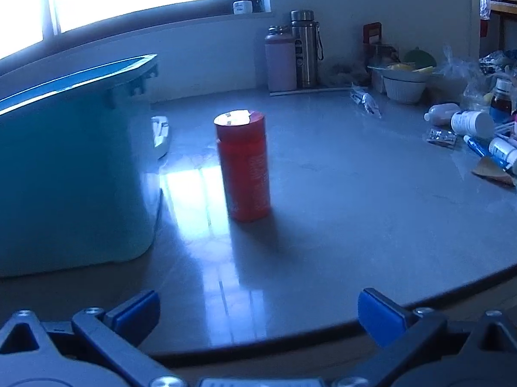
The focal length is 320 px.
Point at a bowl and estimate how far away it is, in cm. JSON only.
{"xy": [404, 92], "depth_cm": 68.8}
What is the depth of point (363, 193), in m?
0.369
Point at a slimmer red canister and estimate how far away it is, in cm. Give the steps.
Pixel: (242, 140)
Endpoints: (221, 168), (267, 162)
Size in the image = sqrt((267 - 221)^2 + (168 - 162)^2) = 46 px
Actual size ≈ 4.5 cm
Distance from the camera = focal length * actual size / size in the image = 320 * 4.5 / 46 = 31.3 cm
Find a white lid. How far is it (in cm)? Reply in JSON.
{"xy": [503, 84], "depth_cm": 44.1}
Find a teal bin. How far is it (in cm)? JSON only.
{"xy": [46, 179], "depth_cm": 22.2}
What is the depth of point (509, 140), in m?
0.432
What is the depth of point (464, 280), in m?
0.237
